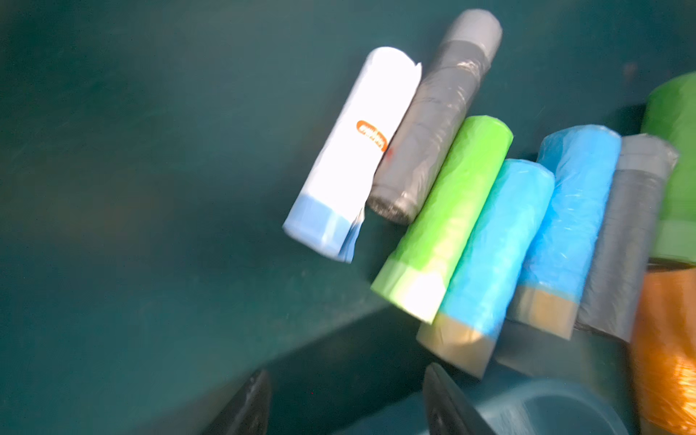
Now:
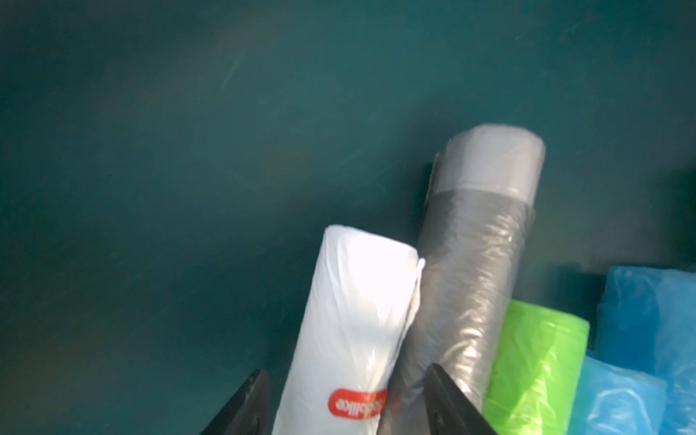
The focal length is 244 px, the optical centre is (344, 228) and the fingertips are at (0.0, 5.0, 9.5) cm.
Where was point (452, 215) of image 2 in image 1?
[443, 55]
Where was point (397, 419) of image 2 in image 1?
[389, 164]
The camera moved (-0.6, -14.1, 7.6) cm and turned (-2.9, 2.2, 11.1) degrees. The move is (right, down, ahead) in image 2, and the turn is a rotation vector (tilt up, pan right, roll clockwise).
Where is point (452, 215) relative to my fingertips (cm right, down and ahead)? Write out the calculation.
Match in image 1: (443, 55)
Lens distortion: small, but non-square pixels can throw off triangulation
Estimated depth ~ 10.9 cm
Right of the camera = (x - centre x) * depth / focal length = (452 - 344) * 10.9 / 244 = 4.8 cm
Down from the camera = (y - centre y) * depth / focal length = (215 - 228) * 10.9 / 244 = -0.6 cm
From the fingertips = (right, down, depth) - fingertips = (4.8, -0.6, 10.9) - (0.0, 5.0, 9.5) = (4.8, -5.6, 1.4) cm
Between the fingers? no
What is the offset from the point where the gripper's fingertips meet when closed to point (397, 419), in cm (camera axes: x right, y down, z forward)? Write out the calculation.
Match in image 1: (389, 164)
Lens distortion: small
Corrected for the turn = (389, 164) rotated by (2.9, -2.2, -11.1) degrees = (366, 144)
Disparity in y = 144 - 419 = -275 px
Pixels from centre = 144 - 228 = -84 px
Depth = (focal length * move down - pixels from centre * move ahead) / disparity = (244 * (-14.1) - (-84) * 7.6) / (-275) = (-3440.4 - (-638.4)) / (-275) = -2802 / (-275) = 10.2 cm
Right of the camera ~ 2.2 cm
Down from the camera ~ 7.5 cm
From the fingertips = (right, down, depth) - fingertips = (2.2, 7.5, 10.2) - (0.0, 5.0, 9.5) = (2.2, 2.5, 0.7) cm
Between the fingers? no
